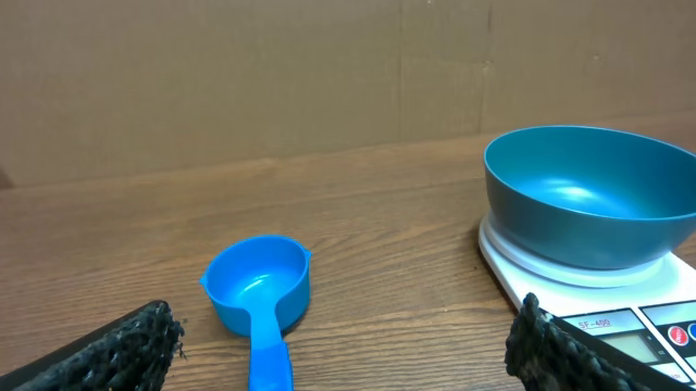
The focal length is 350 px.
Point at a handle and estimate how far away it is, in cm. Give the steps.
Pixel: (269, 367)
Edge pixels: (250, 366), (290, 366)
Apparent size = 290 - 250 = 40 px
True size: about 2.5 cm
Depth = focal length * true size / apparent size = 350 * 2.5 / 40 = 21.9 cm
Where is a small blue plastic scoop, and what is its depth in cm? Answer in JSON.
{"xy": [255, 281], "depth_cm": 33.0}
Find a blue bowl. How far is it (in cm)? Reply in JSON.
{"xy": [591, 186], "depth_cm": 35.3}
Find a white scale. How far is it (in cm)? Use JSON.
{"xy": [629, 304], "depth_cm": 26.4}
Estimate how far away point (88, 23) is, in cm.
48.4
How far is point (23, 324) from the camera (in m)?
0.32
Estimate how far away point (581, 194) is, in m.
0.35
